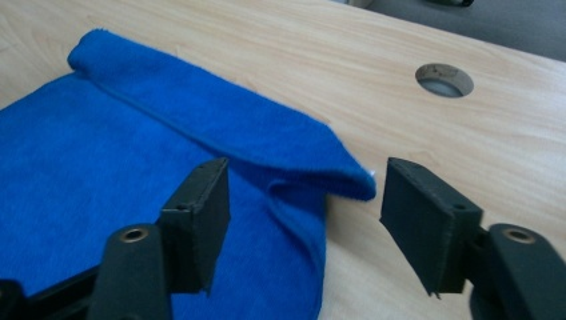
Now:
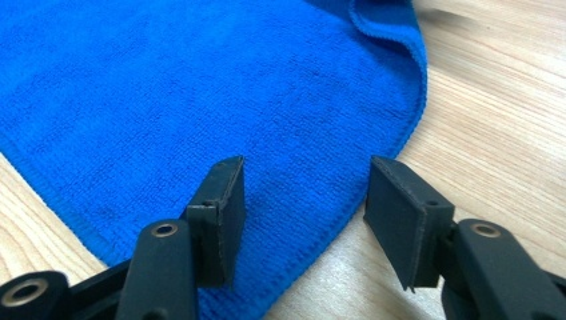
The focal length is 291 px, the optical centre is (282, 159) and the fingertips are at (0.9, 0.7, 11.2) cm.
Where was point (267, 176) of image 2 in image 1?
out of view
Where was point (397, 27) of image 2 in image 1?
[304, 215]
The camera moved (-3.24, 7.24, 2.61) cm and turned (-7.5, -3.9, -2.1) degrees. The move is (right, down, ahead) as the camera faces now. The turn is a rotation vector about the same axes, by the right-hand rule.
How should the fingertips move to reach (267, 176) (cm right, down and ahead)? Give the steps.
In image 1: out of view, so can't triangulate
Depth by eye ≈ 10.1 cm
Right of the camera = (x - centre x) × depth / focal length = (267 - 282) × 10.1 / 291 = -0.5 cm
Down from the camera = (y - centre y) × depth / focal length = (176 - 159) × 10.1 / 291 = 0.6 cm
Offset = (right, down, depth) - fingertips = (-0.5, 0.6, 10.1) - (0.9, 0.7, 11.2) = (-1.4, -0.1, -1.1) cm
Between the fingers? yes
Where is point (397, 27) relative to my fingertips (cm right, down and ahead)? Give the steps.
In image 1: (304, 215)
Lens distortion: small
Without the rotation = (304, 215) rotated by (7.5, 3.9, 2.1) degrees = (322, 178)
Disparity in y = 178 - 27 = 151 px
Pixels from centre = 178 - 159 = 19 px
Depth = (focal length × move down - pixels from centre × move ahead) / disparity = (291 × 7.24 - 19 × 2.61) / 151 = (2106.84 - 49.59) / 151 = 2057.25 / 151 = 13.6 cm
Right of the camera = (x - centre x) × depth / focal length = (397 - 282) × 13.6 / 291 = 5.4 cm
Down from the camera = (y - centre y) × depth / focal length = (27 - 159) × 13.6 / 291 = -6.2 cm
Offset = (right, down, depth) - fingertips = (5.4, -6.2, 13.6) - (0.9, 0.7, 11.2) = (4.5, -6.9, 2.4) cm
Between the fingers? no
